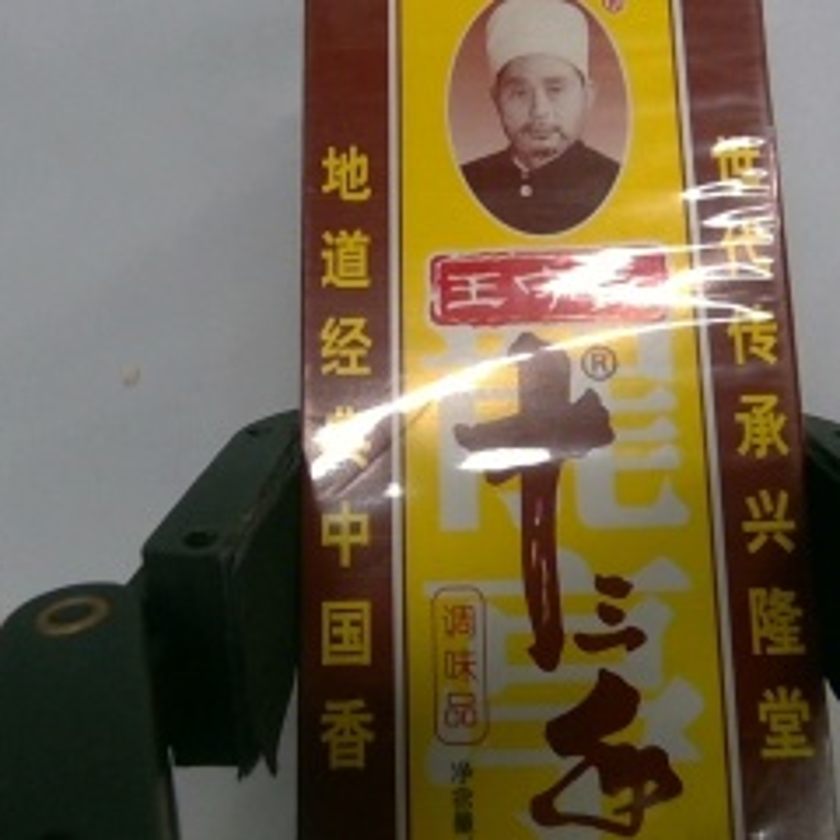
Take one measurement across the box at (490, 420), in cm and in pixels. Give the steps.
Actual span ~ 5.1 cm
Edge pixels: (306, 420), (799, 420)
Apparent span = 799 - 306 = 493 px
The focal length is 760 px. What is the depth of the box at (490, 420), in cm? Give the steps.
Depth = focal length * actual span / apparent span = 760 * 5.1 / 493 = 7.9 cm
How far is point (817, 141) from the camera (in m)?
0.116
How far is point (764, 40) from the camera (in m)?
0.083
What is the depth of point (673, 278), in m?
0.080
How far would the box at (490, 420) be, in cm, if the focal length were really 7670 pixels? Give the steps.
Depth = focal length * actual span / apparent span = 7670 * 5.1 / 493 = 79.3 cm
